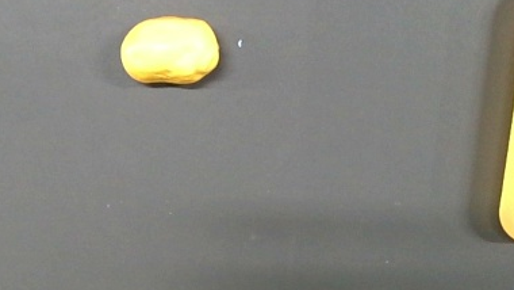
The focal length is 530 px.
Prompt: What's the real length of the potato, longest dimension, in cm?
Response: around 9.5 centimetres

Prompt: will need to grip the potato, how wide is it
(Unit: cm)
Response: Approximately 6.3 centimetres.

